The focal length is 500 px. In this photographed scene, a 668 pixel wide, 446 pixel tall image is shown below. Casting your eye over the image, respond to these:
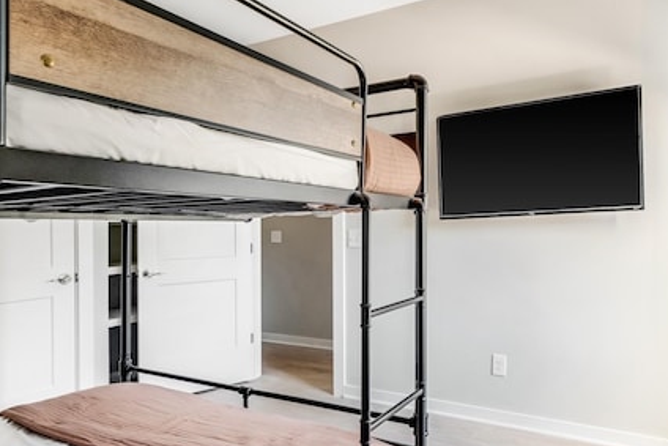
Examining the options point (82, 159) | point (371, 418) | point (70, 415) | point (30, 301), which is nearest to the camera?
point (82, 159)

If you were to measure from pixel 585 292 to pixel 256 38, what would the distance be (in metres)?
2.99

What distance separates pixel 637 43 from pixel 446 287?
5.49 ft

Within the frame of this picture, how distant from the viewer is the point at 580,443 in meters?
2.49

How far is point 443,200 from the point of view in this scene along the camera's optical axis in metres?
2.92

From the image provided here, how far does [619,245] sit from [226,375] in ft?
9.18

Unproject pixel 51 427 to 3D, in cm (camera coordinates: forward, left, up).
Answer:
(164, 86, -64)

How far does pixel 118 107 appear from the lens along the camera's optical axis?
83 cm

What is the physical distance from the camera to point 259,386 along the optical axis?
3.74 meters

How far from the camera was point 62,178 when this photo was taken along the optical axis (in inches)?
29.6

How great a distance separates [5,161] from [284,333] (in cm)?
481

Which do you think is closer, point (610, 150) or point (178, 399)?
point (178, 399)

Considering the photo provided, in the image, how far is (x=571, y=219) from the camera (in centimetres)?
259

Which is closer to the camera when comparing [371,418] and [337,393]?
[371,418]

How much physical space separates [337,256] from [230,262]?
903mm

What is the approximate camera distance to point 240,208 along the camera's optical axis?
1.79 metres

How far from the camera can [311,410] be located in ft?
10.3

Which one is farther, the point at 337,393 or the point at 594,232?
the point at 337,393

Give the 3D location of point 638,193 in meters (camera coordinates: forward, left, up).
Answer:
(2.27, -1.48, 0.15)

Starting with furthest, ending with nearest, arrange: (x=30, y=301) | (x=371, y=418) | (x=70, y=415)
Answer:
(x=30, y=301) > (x=70, y=415) > (x=371, y=418)

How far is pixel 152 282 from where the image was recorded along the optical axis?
3.41 metres

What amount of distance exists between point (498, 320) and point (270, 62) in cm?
221

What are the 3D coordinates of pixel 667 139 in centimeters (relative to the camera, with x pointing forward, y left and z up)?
(232, -166, 42)
